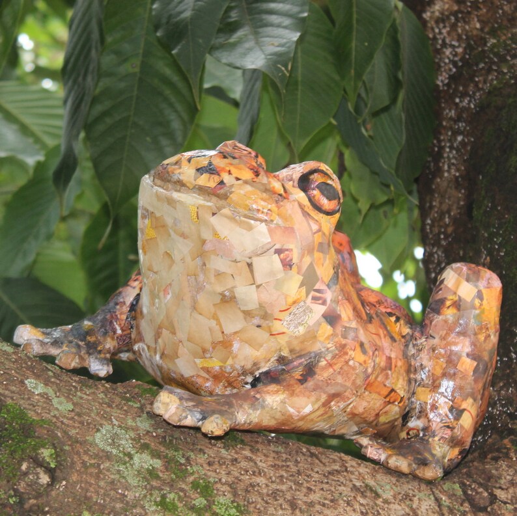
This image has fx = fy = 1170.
Of the green leaf at [415, 97] and the frog sculpture, nearest the camera position is the frog sculpture.
